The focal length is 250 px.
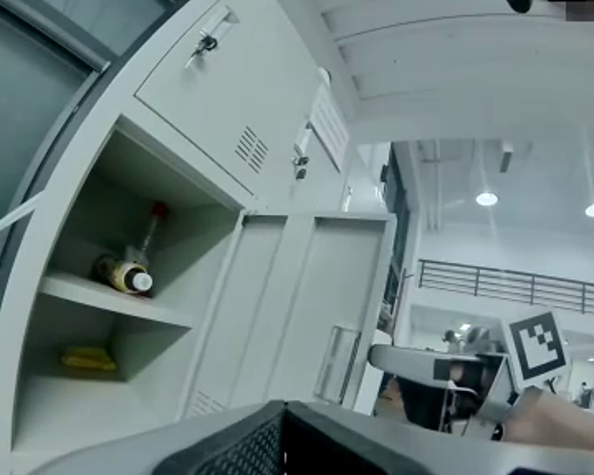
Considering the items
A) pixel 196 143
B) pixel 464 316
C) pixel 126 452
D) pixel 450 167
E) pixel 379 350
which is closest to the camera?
pixel 126 452

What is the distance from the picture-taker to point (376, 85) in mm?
1715

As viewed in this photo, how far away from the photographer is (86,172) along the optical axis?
0.233 metres

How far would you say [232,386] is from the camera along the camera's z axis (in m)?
0.319

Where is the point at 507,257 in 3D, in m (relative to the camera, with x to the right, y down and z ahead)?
(5.123, 0.305, 5.151)

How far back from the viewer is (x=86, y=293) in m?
0.249

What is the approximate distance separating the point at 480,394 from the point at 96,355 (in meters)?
0.740

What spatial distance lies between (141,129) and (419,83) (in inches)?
75.15

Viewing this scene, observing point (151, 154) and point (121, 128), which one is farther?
point (151, 154)

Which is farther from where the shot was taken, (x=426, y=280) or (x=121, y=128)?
(x=426, y=280)

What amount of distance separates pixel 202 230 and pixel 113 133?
0.265 metres

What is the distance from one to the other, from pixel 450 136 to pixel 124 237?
6.278ft

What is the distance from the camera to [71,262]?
447 millimetres

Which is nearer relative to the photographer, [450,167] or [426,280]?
[450,167]

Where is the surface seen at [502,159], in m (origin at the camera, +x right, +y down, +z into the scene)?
(3.863, -1.596, 4.045)

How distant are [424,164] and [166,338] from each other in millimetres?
5670

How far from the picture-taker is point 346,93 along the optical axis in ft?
5.474

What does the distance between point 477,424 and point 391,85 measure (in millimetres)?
2038

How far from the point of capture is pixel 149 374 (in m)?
0.415

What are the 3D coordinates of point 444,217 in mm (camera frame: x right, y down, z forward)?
(3755, -592, 6004)

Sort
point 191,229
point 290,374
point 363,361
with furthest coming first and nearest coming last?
point 191,229 → point 290,374 → point 363,361

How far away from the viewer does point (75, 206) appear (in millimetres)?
460

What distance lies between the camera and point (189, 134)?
33.8 cm
